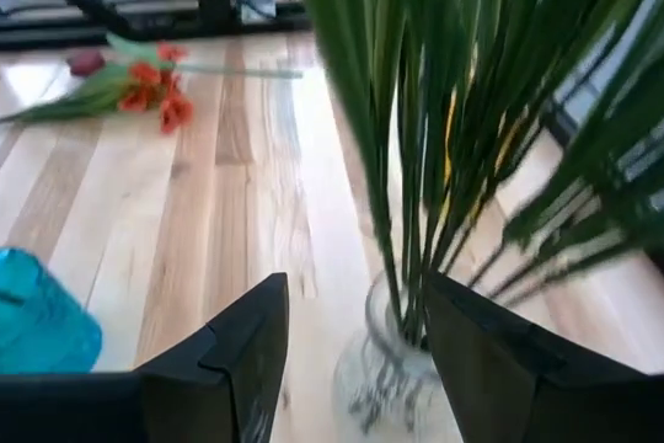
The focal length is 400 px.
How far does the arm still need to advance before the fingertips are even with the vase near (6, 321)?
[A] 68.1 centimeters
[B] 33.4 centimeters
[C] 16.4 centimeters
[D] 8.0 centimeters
D
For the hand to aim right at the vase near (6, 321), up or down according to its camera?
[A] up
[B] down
B
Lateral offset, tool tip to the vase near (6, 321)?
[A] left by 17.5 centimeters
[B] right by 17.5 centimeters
A
